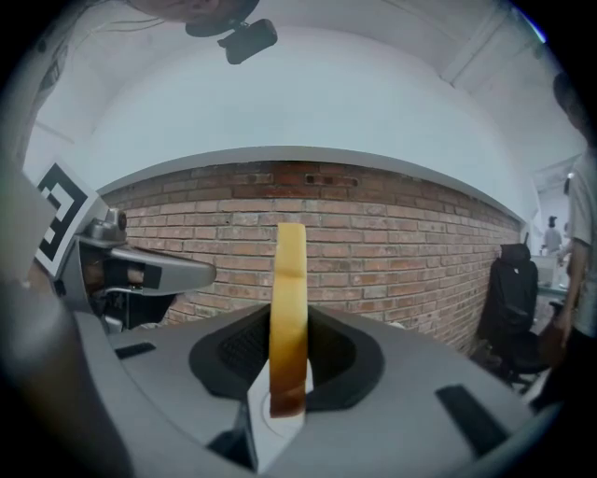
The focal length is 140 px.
depth from camera for the point at (375, 247)
(1) 170 mm (2) 532 mm (3) 96 mm (4) 301 mm

2

How far off is the bread slice located at (286, 309) from whoever took this picture?
(1) 88 mm (2) 51 mm

1

More than 1100 mm between the camera and the point at (267, 199)?
(1) Yes (2) No

2

What depth would a depth sensor at the camera report for the point at (336, 276)?
(1) 122 mm (2) 59 mm (3) 525 mm (4) 253 mm

3

what is distance of the point at (328, 231) to the camera
(1) 248 mm (2) 54 mm (3) 534 mm (4) 115 mm

3

What's the depth to the point at (395, 127)?
(1) 423 mm (2) 743 mm

1

Which has the larger depth value, the point at (293, 107) or the point at (184, 218)?
(1) the point at (293, 107) (2) the point at (184, 218)

2

